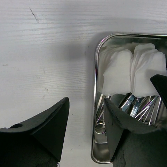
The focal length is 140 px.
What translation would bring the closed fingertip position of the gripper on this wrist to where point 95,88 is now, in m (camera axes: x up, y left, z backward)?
(0.011, -0.015, -0.057)

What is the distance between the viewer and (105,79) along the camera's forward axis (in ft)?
0.685

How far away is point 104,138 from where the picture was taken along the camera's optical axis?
29.5 cm

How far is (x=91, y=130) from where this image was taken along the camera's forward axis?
0.932ft

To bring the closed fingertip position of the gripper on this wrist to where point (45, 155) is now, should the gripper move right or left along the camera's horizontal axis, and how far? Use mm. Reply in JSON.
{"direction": "left", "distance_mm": 25}

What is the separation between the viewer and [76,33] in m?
0.209

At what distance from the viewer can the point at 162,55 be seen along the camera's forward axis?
20.7cm

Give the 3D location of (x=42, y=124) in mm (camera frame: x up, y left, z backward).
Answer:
(-23, 23, -79)

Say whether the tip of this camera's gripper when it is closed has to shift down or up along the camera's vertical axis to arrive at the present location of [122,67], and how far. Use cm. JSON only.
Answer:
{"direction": "up", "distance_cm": 4.3}

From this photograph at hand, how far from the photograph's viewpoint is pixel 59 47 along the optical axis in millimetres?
215

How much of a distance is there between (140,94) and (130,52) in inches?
2.73

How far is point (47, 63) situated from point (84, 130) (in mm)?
153

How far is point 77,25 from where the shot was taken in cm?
20.5

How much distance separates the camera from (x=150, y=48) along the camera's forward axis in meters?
0.216

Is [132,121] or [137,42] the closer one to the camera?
[132,121]

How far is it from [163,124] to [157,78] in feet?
0.498

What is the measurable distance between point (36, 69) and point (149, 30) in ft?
0.641

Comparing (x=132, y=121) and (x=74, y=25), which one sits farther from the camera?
(x=74, y=25)

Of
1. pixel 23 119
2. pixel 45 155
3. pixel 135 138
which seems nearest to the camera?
pixel 135 138

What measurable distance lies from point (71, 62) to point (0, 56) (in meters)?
0.106

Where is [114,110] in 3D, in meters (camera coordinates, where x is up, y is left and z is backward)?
(-0.021, -0.023, -0.102)

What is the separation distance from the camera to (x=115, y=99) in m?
0.261

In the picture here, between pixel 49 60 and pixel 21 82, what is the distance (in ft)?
0.195

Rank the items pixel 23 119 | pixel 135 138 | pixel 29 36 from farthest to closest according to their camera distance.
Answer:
pixel 23 119
pixel 29 36
pixel 135 138

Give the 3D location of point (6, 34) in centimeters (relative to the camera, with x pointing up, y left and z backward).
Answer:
(7.0, 10.9, -20.0)

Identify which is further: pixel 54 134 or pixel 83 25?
pixel 83 25

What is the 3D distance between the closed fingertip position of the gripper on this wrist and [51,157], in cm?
7.1
